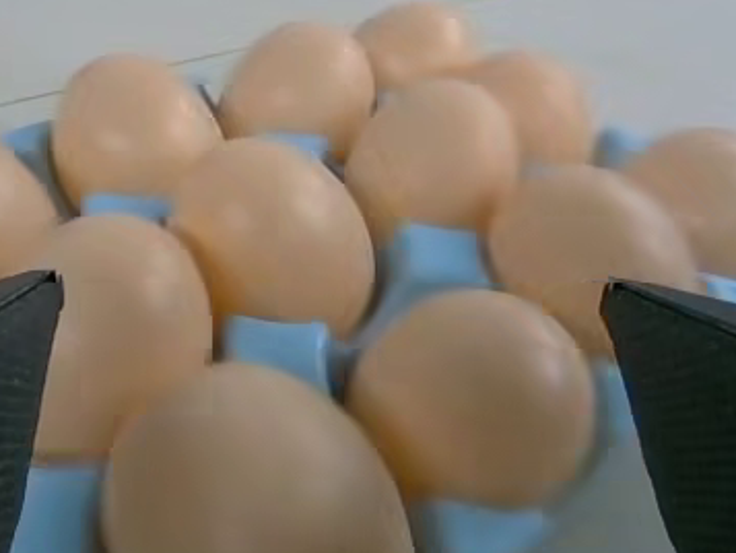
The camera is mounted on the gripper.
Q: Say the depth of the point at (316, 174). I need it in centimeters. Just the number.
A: 16.5
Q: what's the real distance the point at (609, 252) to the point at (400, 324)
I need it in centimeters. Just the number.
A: 4.8
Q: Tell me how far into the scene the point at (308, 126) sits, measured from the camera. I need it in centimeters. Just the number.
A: 20.7
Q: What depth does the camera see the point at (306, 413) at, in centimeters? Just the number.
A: 11.6
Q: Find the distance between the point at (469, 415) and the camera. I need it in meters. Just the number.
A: 0.133
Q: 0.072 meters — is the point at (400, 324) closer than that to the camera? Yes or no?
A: No
